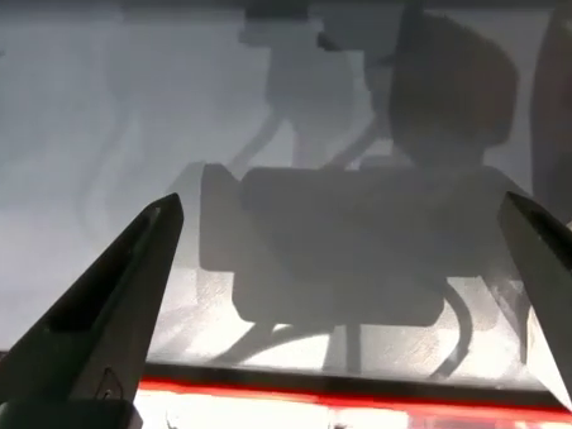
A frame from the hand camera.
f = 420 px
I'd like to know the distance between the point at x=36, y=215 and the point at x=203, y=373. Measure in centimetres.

9.0 cm.

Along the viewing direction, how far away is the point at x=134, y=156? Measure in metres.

0.162 m.

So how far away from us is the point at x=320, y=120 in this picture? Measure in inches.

6.0 in.

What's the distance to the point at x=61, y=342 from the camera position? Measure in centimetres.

7.7 cm.

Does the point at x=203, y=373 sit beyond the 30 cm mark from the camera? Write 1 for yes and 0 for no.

0

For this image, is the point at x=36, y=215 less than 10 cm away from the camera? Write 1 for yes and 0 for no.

0

